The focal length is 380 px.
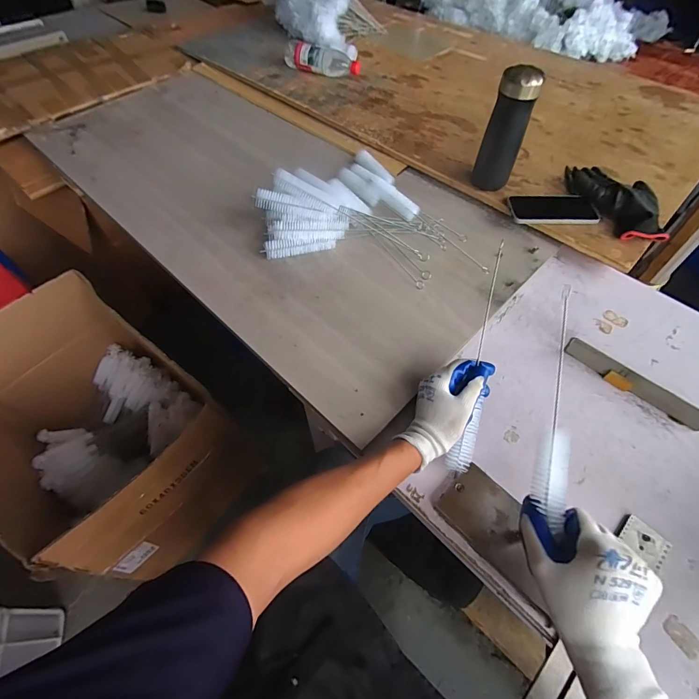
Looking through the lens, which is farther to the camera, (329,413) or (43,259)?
(43,259)

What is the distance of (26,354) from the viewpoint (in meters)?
1.022

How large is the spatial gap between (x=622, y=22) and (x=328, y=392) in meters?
1.496

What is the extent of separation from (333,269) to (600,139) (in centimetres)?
75.0

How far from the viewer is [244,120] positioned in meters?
1.001

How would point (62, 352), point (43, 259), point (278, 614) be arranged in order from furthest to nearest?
point (43, 259), point (62, 352), point (278, 614)

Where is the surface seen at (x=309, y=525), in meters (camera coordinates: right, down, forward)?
(-0.039, 0.174, 0.371)

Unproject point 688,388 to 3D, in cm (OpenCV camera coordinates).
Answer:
(52.4, 6.0, 58.0)

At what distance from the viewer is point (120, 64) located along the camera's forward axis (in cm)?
112.2

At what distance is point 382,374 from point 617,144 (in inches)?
33.23

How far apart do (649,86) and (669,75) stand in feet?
0.930

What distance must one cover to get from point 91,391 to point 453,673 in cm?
130.4

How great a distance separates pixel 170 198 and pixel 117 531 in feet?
2.265

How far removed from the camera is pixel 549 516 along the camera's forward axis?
36.8 cm

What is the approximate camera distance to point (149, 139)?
0.951 metres

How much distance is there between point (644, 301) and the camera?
2.220 ft

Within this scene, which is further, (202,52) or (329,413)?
(202,52)

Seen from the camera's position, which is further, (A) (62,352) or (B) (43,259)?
(B) (43,259)

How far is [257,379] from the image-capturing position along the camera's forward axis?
1.318 metres

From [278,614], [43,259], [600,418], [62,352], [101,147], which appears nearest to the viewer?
[278,614]

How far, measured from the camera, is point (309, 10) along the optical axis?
113.9 centimetres

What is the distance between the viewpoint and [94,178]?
86.7cm

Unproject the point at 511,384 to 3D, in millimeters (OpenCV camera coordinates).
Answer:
(249, 54, 578)
